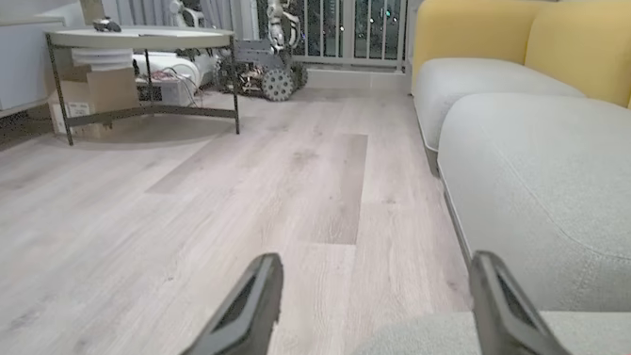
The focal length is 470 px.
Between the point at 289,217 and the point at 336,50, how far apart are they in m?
2.633

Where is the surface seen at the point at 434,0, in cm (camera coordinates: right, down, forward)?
(68.1, -100.6, 264.5)

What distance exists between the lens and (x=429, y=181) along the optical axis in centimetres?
172.4

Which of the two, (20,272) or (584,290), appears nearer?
(584,290)

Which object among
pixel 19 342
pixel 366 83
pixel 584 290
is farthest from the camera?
pixel 366 83

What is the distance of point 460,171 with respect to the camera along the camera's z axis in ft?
3.958

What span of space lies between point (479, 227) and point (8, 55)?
1.971 metres

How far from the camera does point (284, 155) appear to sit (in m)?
2.040

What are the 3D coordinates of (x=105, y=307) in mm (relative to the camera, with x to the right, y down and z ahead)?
(-442, 277, 1048)

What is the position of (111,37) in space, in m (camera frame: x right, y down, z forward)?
(-0.827, -0.574, 2.055)

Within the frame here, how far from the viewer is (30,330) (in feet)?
3.203

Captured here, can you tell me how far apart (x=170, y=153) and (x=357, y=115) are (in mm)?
1121

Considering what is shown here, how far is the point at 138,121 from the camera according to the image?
2571mm

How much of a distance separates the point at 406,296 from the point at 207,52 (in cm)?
283.4

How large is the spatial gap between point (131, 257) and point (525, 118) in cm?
104.8

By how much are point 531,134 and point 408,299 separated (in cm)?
45.6

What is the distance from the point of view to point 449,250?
1.233 metres

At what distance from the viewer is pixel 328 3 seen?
370.7 cm

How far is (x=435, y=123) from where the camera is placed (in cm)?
170.6

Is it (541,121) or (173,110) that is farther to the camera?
(173,110)

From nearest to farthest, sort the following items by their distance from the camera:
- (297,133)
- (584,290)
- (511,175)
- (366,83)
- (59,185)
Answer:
(584,290), (511,175), (59,185), (297,133), (366,83)

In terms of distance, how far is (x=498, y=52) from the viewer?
2539mm

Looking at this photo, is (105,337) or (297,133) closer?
(105,337)
